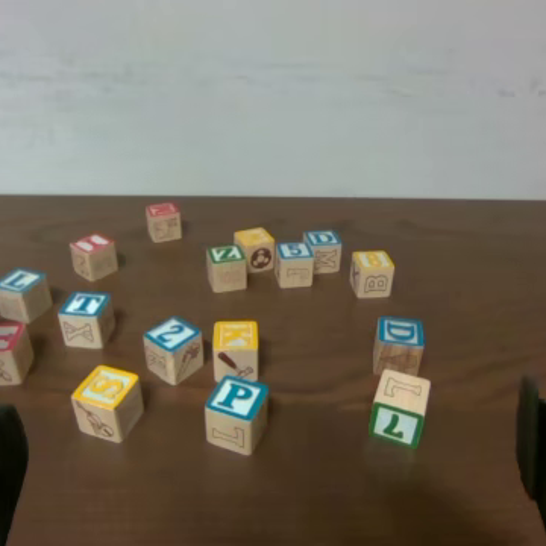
Counting sideways only, which of the patterned cube seen at (172, 340) or the yellow-faced cube seen at (370, 272) sits farther from the left side of the frame? -> the yellow-faced cube
To bring the yellow-faced cube seen at (370, 272) to the middle of the view, should the viewport pan right or left? -> right
Suppose the patterned cube seen at (172, 340) and a cup placed at the exact middle of the image trade positions. Which way does the cup travel, right or left? -> left
